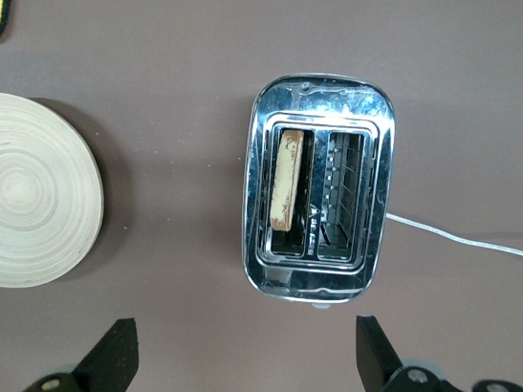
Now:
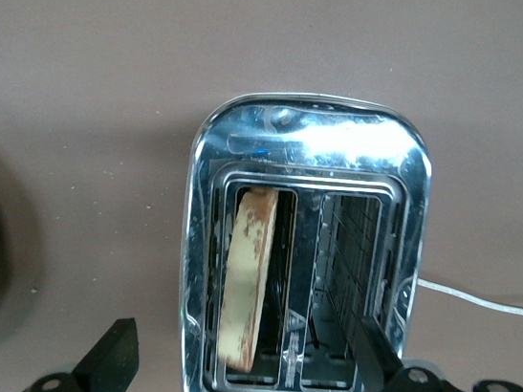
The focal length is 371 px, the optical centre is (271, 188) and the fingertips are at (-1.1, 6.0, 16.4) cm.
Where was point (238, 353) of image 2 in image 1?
[282, 215]
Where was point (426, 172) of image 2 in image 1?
[392, 118]
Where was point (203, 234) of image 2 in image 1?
[259, 157]
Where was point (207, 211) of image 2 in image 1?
[262, 143]
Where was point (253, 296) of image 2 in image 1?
[291, 180]
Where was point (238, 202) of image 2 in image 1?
[280, 135]
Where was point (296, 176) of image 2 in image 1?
[314, 121]
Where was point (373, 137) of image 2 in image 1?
[359, 97]
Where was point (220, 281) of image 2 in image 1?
[269, 188]
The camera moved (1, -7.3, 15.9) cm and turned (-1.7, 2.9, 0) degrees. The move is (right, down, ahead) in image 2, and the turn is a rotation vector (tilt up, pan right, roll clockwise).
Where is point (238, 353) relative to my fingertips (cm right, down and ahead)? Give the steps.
Match in image 1: (282, 215)
Lens distortion: small
Without the rotation = (282, 215) rotated by (1.7, -2.9, 0) degrees = (263, 204)
Parallax in y = 204 - 353 = -149 px
Pixels from centre = 204 - 188 = 16 px
Depth = (focal length * move down - pixels from centre * move ahead) / parallax = (371 * (-7.3) - 16 * 15.9) / (-149) = (-2708.3 - 254.4) / (-149) = -2962.7 / (-149) = 19.9 cm
Right of the camera = (x - centre x) * depth / focal length = (238 - 271) * 19.9 / 371 = -1.8 cm
Down from the camera = (y - centre y) * depth / focal length = (353 - 188) * 19.9 / 371 = 8.9 cm
From the fingertips = (right, down, depth) - fingertips = (-1.8, 8.9, 19.9) - (-1.1, 6.0, 16.4) = (-0.7, 2.9, 3.5) cm
Is that point where the fingertips would close? no
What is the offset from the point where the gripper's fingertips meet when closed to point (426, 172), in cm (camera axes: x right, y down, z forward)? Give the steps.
Match in image 1: (392, 118)
Lens distortion: small
Without the rotation = (392, 118) rotated by (1.7, -2.9, 0) degrees = (372, 108)
Parallax in y = 108 - 172 = -64 px
Pixels from centre = 108 - 188 = -80 px
Depth = (focal length * move down - pixels from centre * move ahead) / parallax = (371 * (-7.3) - (-80) * 15.9) / (-64) = (-2708.3 - (-1272)) / (-64) = -1436.3 / (-64) = 22.4 cm
Right of the camera = (x - centre x) * depth / focal length = (426 - 271) * 22.4 / 371 = 9.4 cm
Down from the camera = (y - centre y) * depth / focal length = (172 - 188) * 22.4 / 371 = -1.0 cm
From the fingertips = (right, down, depth) - fingertips = (9.4, -1.0, 22.4) - (-1.1, 6.0, 16.4) = (10.5, -7.0, 6.0) cm
Is that point where the fingertips would close? no
